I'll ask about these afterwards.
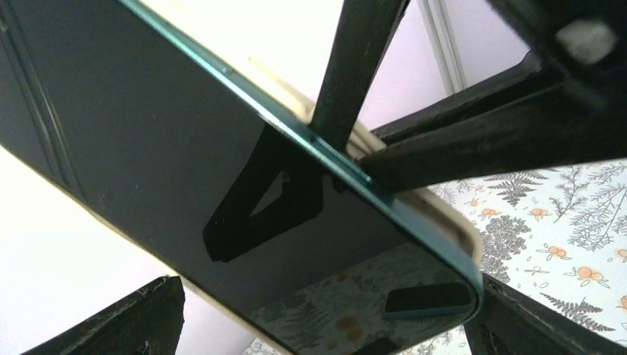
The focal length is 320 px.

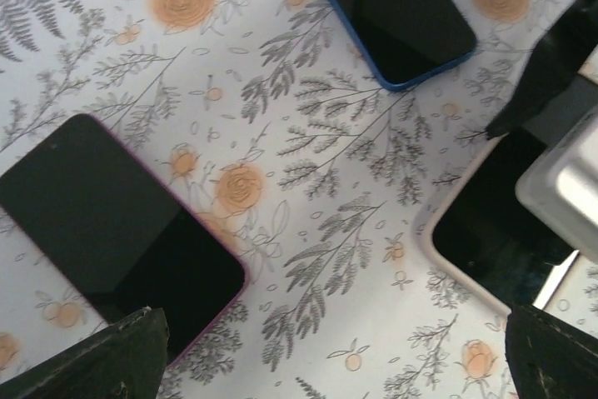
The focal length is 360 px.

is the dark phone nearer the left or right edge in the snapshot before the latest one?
right
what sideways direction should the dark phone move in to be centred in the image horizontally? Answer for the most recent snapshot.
right
